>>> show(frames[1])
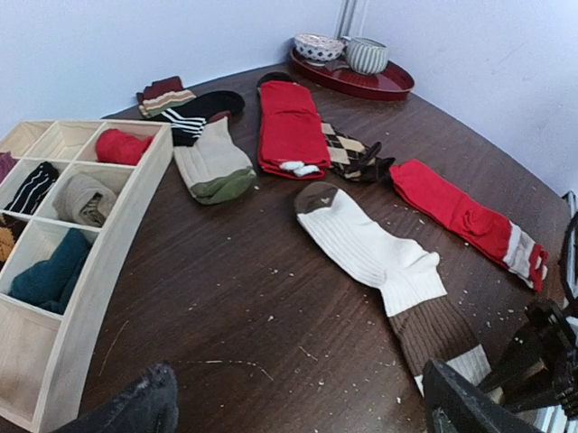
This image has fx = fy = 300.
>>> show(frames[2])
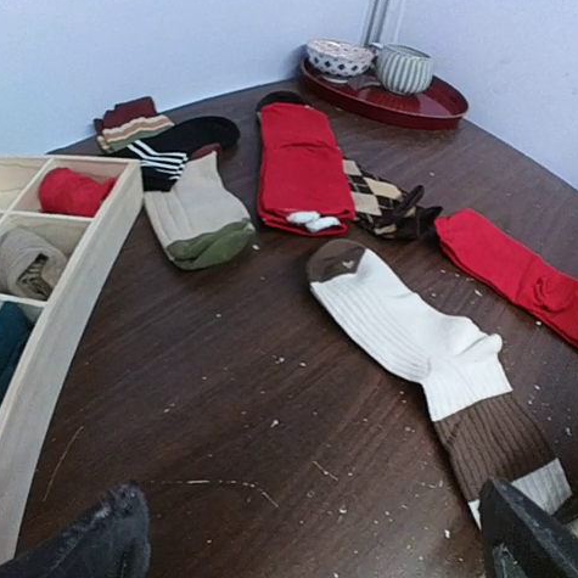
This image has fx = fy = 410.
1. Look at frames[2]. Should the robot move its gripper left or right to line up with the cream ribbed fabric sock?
right
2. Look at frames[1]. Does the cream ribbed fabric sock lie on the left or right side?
right
